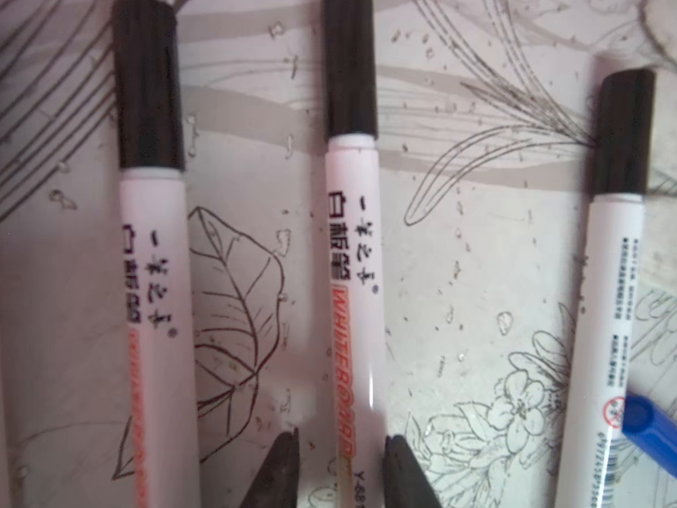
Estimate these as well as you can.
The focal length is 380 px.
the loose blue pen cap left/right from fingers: 4 inches right
